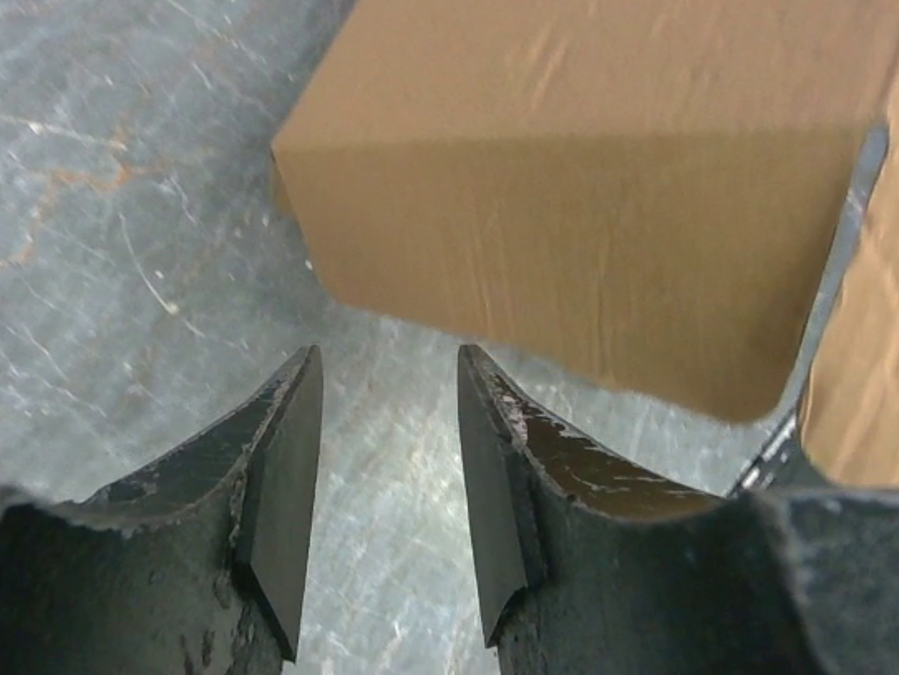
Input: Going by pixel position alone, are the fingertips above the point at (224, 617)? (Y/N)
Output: Y
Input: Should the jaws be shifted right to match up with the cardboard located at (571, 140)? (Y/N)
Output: Y
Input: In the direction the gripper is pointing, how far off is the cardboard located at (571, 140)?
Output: 0.9 inches
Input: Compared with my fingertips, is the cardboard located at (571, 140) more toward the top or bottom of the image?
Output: top
